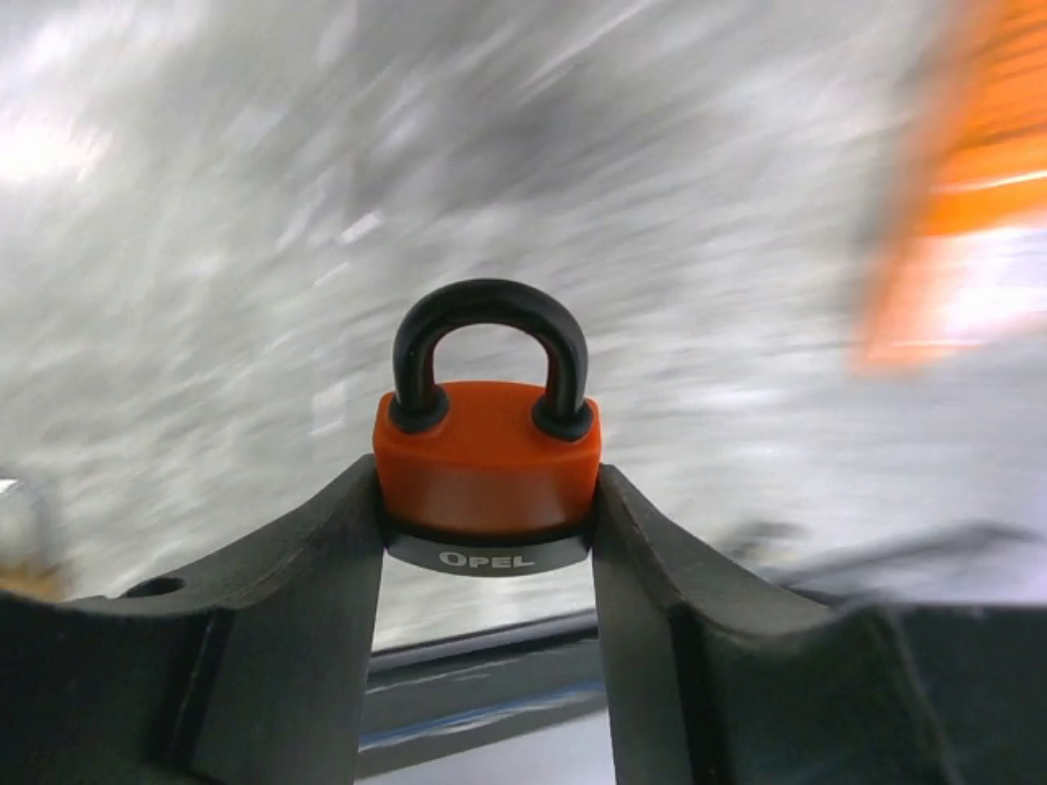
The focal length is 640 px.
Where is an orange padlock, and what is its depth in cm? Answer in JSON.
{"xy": [488, 460], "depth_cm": 11.5}
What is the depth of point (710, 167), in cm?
24.1
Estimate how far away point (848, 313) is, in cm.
32.2
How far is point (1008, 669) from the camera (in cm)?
3.2
